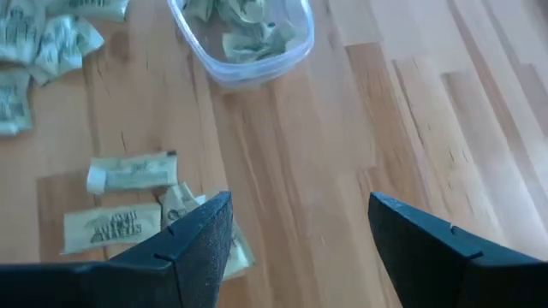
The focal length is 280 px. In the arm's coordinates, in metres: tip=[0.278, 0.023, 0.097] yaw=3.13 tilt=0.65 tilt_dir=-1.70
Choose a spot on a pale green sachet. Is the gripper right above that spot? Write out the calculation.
Pale green sachet: at (15, 119)
Where the gripper would land: (278, 218)
Gap right in the picture: about -0.195 m
Gap up in the picture: about 0.068 m
Picture right, in the arm's axes = (cos(yaw), sin(yaw)) = (cos(3.13), sin(3.13)) = (-1.000, 0.012)
Picture up, in the arm's axes = (-sin(yaw), cos(yaw)) = (-0.012, -1.000)
Move = gap right * picture right + gap up * picture up = -0.195 * (-1.000, 0.012) + 0.068 * (-0.012, -1.000) = (0.194, -0.070) m
Target = tip + move = (0.278, 0.023) + (0.194, -0.070) = (0.472, -0.047) m
Length of the move = sqrt(0.194^2 + (-0.070)^2) = 0.206 m
Lined up (within 0.02 m)? 0.206 >= 0.02, so no
